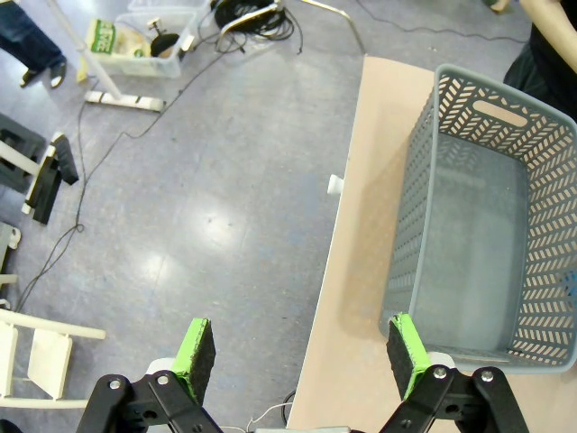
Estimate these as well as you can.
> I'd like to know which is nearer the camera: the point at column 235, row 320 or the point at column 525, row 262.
the point at column 525, row 262
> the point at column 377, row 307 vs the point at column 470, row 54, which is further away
the point at column 470, row 54
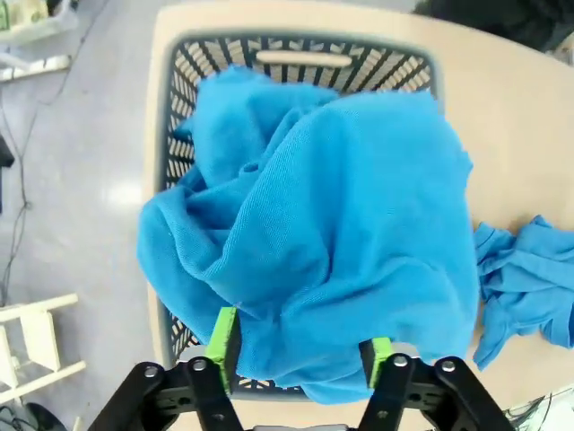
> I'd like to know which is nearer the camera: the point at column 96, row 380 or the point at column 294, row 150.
the point at column 294, row 150
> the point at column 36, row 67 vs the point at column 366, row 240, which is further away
the point at column 36, row 67
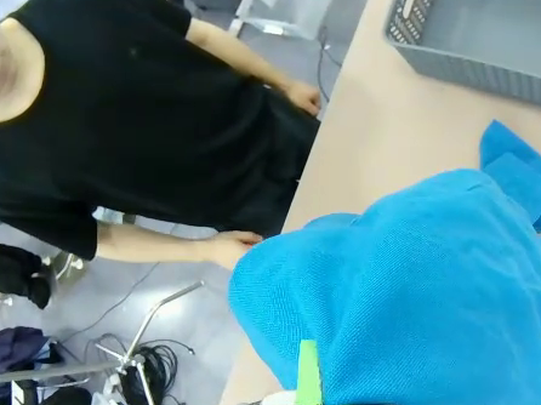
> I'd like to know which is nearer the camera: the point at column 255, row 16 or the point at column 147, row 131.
the point at column 147, row 131
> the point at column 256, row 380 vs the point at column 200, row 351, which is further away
the point at column 200, row 351
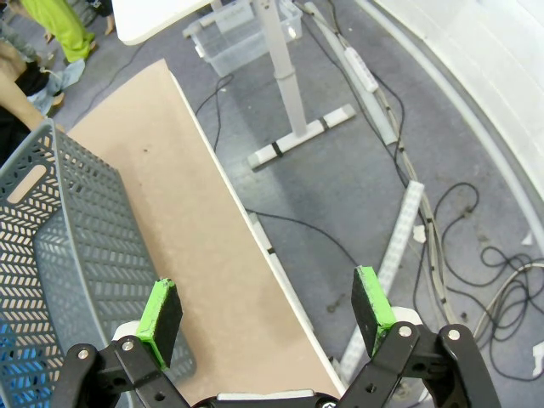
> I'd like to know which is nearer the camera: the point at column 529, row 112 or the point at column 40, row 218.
the point at column 40, row 218
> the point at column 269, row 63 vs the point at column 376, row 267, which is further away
the point at column 269, row 63
